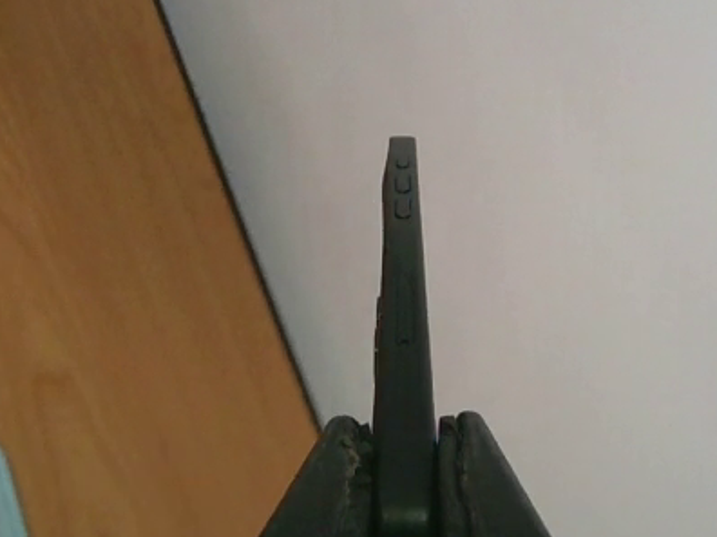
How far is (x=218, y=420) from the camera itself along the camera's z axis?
0.488 meters

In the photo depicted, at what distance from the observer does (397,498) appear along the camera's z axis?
81 mm

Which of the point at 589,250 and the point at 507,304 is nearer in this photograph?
the point at 589,250

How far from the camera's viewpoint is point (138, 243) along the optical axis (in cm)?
49.4

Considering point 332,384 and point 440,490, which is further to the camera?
point 332,384

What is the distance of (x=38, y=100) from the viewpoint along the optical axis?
47.2 centimetres

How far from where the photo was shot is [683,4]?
42.2cm

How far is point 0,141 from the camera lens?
17.18 inches

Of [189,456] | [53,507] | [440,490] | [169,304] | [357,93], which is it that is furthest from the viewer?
[357,93]

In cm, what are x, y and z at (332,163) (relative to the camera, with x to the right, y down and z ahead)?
(-2.1, -8.5, 56.9)

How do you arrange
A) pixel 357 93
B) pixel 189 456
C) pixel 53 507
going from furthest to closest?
pixel 357 93
pixel 189 456
pixel 53 507

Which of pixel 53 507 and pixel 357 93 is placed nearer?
pixel 53 507

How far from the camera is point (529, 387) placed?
0.501m

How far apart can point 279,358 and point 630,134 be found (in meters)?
0.306

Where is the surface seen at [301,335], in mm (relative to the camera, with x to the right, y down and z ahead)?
(-47, 54, 600)

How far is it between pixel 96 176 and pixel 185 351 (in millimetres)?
134

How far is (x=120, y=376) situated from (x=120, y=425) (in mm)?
30

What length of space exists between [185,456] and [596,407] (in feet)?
0.879

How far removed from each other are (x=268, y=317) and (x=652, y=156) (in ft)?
1.017

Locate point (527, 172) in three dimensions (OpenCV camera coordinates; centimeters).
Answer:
(11.8, -6.7, 48.6)

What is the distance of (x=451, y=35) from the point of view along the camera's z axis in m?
0.505

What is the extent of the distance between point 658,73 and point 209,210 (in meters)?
0.346

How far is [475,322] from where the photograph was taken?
518mm
